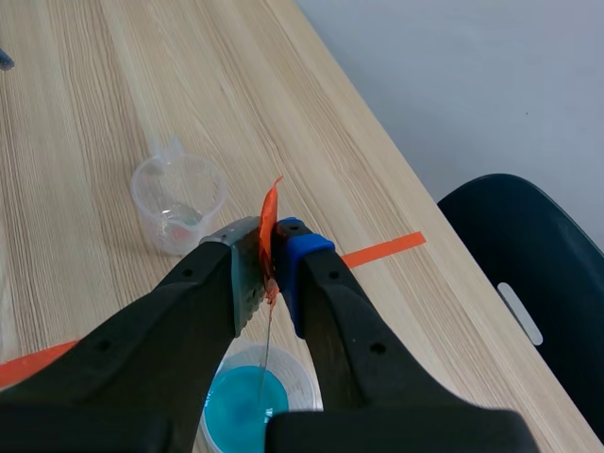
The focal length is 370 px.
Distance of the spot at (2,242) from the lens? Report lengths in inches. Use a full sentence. The estimated depth of the spot at (2,242) from the camera is 15.1 in.
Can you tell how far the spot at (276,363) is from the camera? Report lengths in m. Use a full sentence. The distance from the camera to the spot at (276,363) is 0.378 m.
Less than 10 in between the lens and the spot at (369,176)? No.
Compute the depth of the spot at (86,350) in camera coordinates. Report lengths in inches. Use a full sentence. The spot at (86,350) lies at roughly 2.4 in from the camera.
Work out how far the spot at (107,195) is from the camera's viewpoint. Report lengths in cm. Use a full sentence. From where the picture was taken, the spot at (107,195) is about 44.4 cm away.
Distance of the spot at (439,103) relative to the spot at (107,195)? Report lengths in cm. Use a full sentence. The segment joining the spot at (107,195) and the spot at (439,103) has a length of 85.5 cm.
